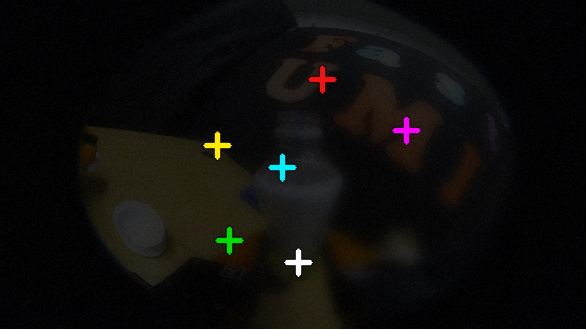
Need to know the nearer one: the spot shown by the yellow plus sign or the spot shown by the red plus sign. The spot shown by the red plus sign.
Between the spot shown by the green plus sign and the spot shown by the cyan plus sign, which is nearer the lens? The spot shown by the cyan plus sign.
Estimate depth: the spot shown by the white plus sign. 102 millimeters.
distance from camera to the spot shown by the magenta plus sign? 353 millimeters.
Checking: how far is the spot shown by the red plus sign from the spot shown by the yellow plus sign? 570 millimeters.
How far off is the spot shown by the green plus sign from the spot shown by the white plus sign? 202 millimeters.
